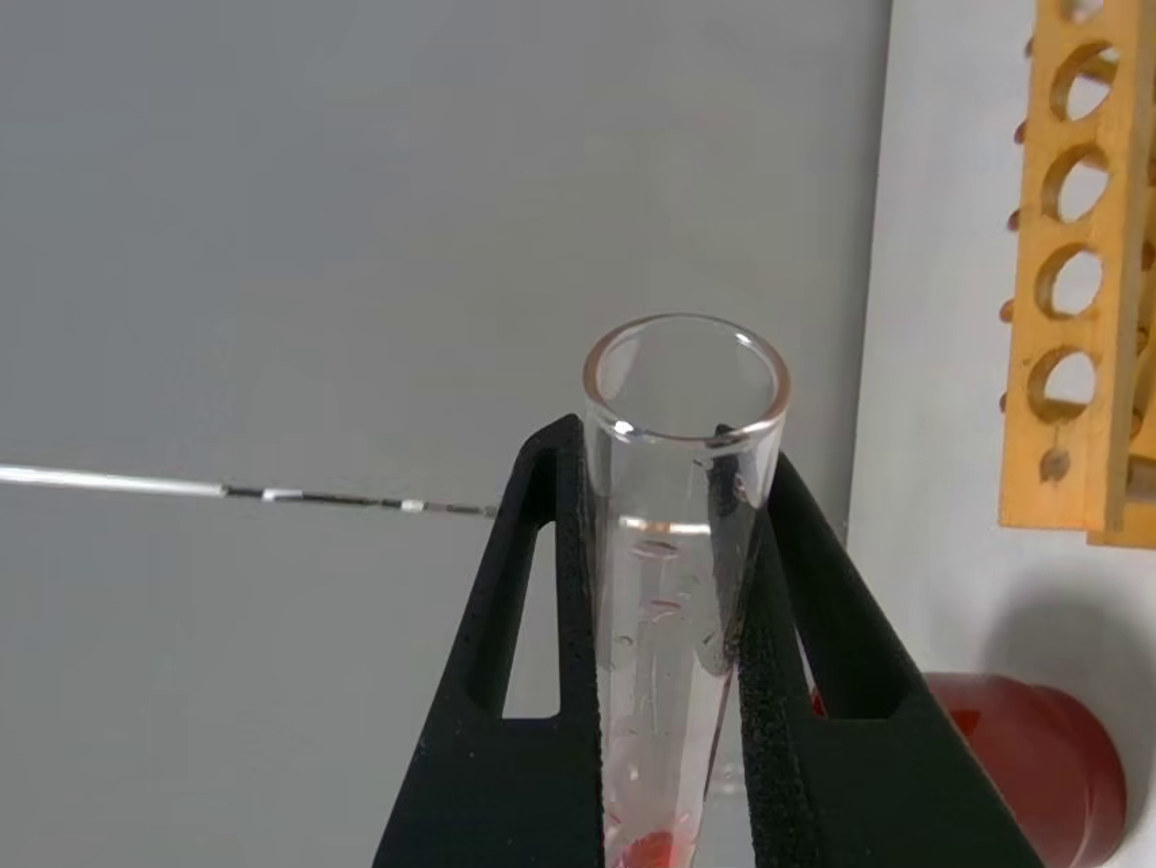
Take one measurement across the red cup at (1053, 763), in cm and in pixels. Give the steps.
Actual size ~ 7.2 cm
Endpoints: (997, 676), (1112, 856)
Size in pixels = sqrt((1112 - 997)**2 + (856 - 676)**2) = 214 px
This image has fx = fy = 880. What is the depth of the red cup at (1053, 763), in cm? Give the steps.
Depth = focal length * actual size / size in pixels = 880 * 7.2 / 214 = 29.6 cm
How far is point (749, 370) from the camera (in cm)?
10.9
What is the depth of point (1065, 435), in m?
0.25
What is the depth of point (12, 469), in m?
0.34
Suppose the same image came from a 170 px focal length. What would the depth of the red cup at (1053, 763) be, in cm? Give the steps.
Depth = focal length * actual size / size in pixels = 170 * 7.2 / 214 = 5.7 cm
